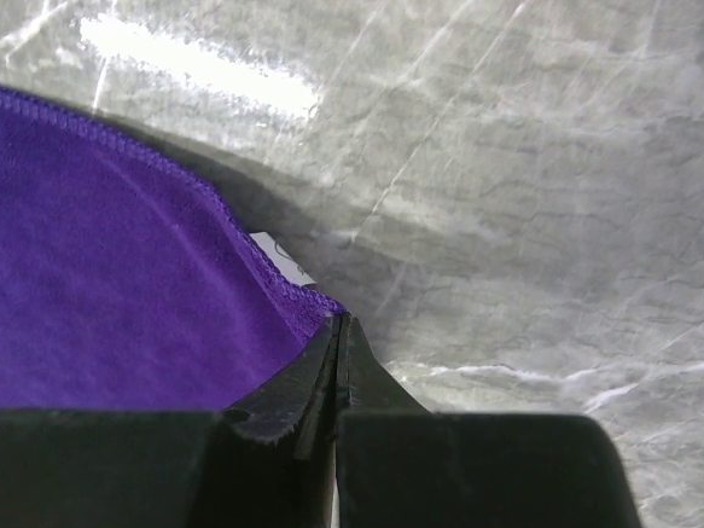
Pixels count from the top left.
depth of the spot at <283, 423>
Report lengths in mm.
Roughly 69 mm
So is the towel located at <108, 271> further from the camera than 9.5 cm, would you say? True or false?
True
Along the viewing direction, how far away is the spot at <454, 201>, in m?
Roughly 0.152 m
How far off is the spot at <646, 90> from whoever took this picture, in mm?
Roughly 121 mm
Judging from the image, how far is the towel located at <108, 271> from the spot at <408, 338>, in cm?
Roughly 13.4 cm
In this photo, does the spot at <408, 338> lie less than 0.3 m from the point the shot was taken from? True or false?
True
